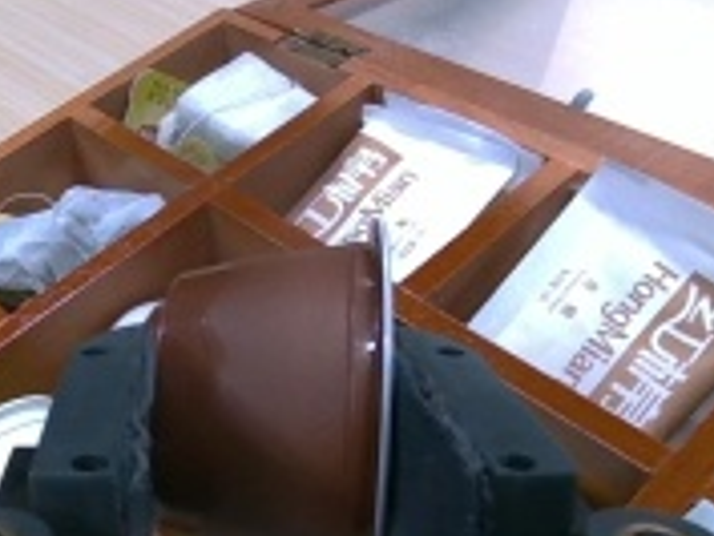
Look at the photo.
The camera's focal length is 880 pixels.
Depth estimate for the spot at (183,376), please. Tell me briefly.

Approximately 10.0 centimetres.

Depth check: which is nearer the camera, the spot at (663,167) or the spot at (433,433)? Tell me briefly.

The spot at (433,433) is nearer.

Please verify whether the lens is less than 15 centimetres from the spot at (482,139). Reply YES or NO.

NO

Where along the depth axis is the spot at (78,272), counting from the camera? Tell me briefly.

It's 21.0 centimetres away.

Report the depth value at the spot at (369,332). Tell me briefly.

It's about 9.7 centimetres away.

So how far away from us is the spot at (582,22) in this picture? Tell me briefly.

35.7 centimetres from the camera.

